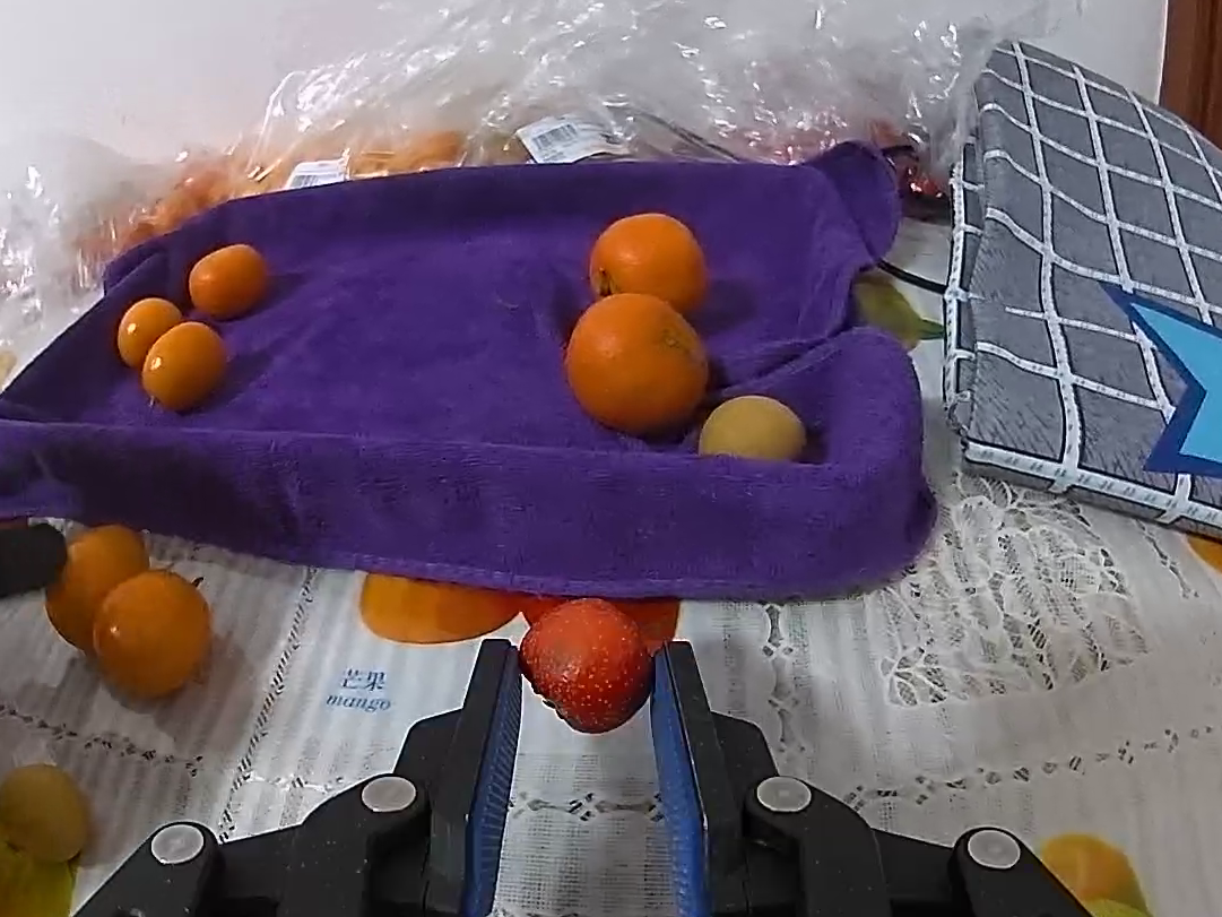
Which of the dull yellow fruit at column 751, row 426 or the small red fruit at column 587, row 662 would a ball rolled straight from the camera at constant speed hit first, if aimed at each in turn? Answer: the small red fruit
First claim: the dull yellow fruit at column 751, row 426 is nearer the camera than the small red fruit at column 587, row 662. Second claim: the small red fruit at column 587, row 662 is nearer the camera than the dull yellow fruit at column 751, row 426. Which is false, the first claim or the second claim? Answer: the first claim
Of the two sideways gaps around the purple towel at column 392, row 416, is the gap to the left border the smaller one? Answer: yes
